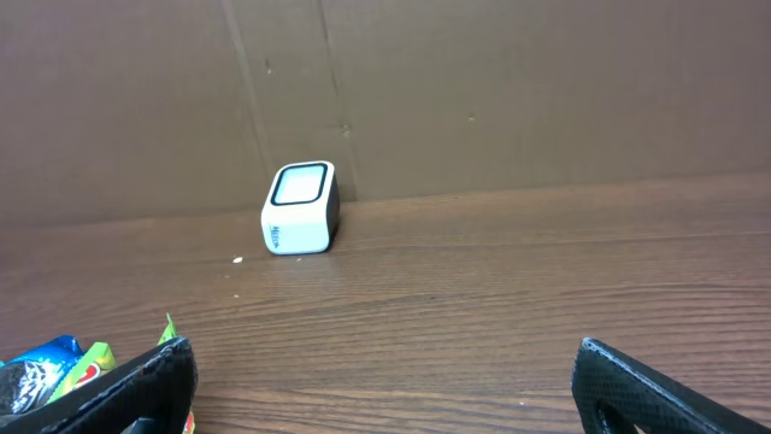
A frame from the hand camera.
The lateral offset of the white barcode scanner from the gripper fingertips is 10.5 centimetres left.
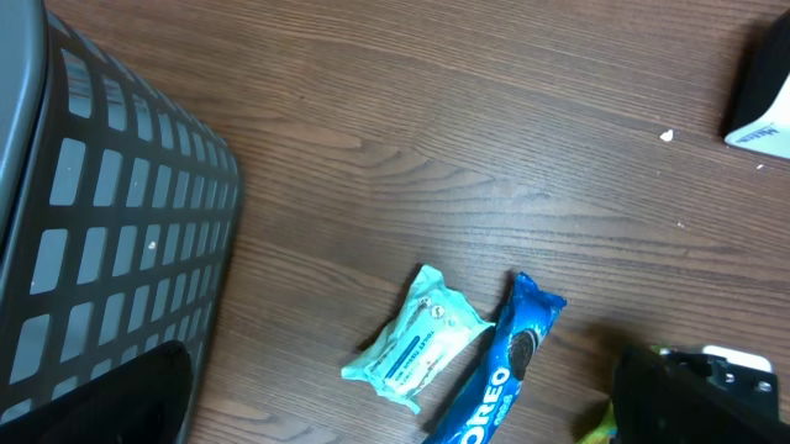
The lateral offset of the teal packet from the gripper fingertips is 3.6 centimetres right.
